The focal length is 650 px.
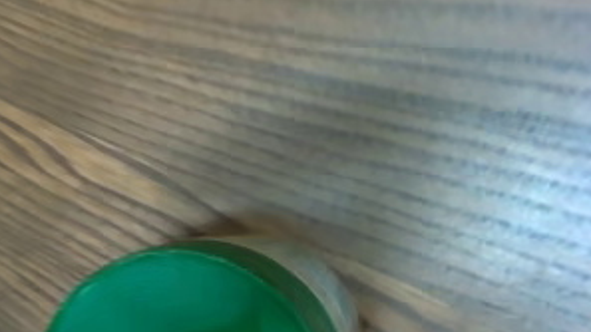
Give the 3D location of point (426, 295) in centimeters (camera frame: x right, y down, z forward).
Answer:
(3.8, 3.9, 20.6)

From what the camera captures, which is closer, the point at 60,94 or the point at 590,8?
the point at 590,8

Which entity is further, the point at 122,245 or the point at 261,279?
the point at 122,245

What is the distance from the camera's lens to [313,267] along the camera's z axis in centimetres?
18.3

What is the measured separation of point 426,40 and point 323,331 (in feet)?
0.364

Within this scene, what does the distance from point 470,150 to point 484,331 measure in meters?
0.053

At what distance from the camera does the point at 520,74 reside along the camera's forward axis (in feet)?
0.682

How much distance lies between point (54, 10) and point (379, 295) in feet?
0.501

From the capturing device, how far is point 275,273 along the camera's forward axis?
0.448ft

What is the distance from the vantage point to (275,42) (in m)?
0.218

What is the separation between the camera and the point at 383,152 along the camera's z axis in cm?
21.1

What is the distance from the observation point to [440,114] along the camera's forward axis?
0.210m

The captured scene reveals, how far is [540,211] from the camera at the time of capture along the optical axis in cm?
20.4

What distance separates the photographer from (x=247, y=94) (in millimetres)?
218

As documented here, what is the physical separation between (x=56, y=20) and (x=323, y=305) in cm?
15.1

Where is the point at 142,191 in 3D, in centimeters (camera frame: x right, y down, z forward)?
(-5.4, 0.9, 22.1)

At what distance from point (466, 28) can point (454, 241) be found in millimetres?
65

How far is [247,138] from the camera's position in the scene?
0.217 meters

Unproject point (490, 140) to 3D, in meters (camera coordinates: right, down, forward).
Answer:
(0.056, -0.008, 0.207)

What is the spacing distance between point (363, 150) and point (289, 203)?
0.094 ft

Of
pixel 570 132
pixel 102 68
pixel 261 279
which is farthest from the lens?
pixel 102 68

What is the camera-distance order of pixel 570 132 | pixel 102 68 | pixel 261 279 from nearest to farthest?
1. pixel 261 279
2. pixel 570 132
3. pixel 102 68
